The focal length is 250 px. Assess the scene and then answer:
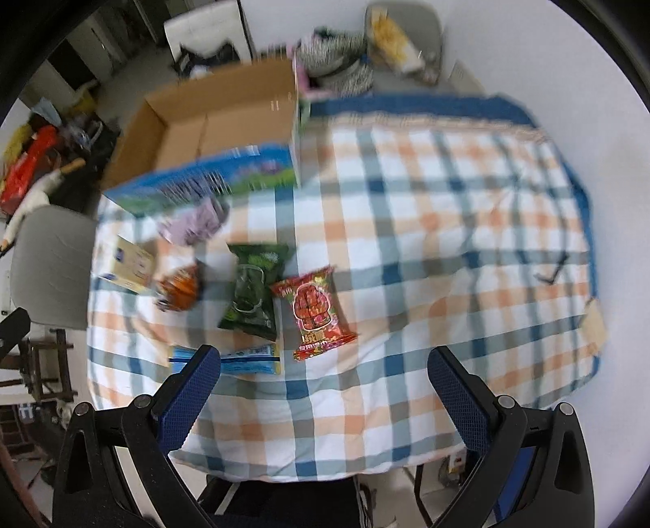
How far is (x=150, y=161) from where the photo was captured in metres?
0.410

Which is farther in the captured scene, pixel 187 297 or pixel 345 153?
pixel 345 153

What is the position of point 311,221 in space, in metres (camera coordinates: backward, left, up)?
(-0.388, 0.018, 0.084)

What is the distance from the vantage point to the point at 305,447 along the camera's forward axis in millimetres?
314

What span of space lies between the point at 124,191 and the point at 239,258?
24.1 centimetres

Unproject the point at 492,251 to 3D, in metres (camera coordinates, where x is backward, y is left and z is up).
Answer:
(-0.373, -0.302, 0.043)

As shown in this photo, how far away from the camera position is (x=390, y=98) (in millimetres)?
446

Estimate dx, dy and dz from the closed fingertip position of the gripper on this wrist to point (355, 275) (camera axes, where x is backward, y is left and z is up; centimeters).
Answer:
(-24.0, -4.6, 3.6)

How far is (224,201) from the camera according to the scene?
39.6 centimetres

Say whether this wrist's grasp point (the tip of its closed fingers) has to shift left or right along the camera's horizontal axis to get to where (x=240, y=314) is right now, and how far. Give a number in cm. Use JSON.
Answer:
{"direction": "left", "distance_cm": 11.9}

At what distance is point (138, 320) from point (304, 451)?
1.174 feet

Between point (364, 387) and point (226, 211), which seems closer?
point (364, 387)

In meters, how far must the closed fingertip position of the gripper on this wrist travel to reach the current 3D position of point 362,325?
0.235

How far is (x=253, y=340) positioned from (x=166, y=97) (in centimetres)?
51.7

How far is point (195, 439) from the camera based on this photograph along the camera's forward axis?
31.2 cm

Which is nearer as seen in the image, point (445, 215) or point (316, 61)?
point (445, 215)

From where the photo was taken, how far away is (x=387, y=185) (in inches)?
15.64

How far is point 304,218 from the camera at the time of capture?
0.389m

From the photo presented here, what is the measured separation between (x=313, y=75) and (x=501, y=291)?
107.3 centimetres

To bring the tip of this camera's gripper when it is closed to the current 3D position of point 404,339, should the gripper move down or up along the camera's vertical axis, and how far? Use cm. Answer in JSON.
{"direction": "down", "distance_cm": 5.7}

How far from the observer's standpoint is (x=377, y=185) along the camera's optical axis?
39.8 centimetres

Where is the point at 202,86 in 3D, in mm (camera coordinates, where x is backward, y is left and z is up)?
(-348, 239, 376)

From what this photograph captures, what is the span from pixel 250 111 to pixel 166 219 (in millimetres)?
286

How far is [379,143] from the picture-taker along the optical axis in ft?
1.363

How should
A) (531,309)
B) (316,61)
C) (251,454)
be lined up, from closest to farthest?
1. (251,454)
2. (531,309)
3. (316,61)

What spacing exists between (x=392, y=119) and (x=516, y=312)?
44.9cm

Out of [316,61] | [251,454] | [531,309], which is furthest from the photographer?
[316,61]
